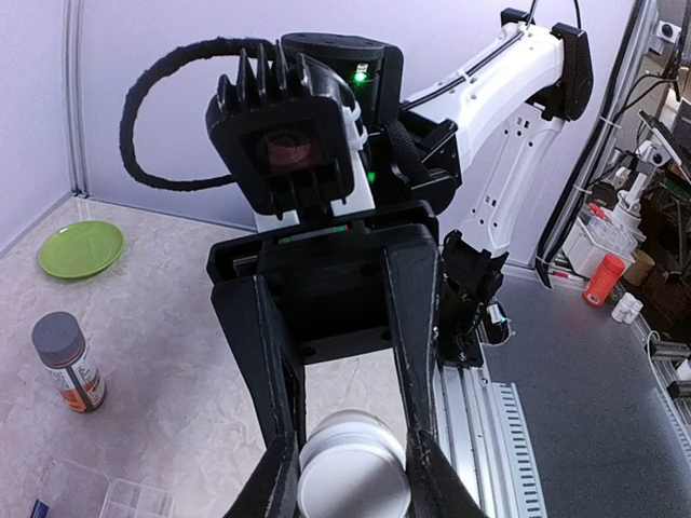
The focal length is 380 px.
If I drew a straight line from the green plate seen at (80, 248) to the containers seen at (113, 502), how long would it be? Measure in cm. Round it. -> 41 centimeters
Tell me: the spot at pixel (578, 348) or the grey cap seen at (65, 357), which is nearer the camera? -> The grey cap seen at (65, 357)
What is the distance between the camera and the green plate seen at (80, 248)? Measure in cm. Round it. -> 51 centimeters
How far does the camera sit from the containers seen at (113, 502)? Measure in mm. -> 259 millimeters
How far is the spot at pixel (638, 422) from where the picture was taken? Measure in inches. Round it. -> 18 inches
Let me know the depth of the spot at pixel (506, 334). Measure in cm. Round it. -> 57 centimeters
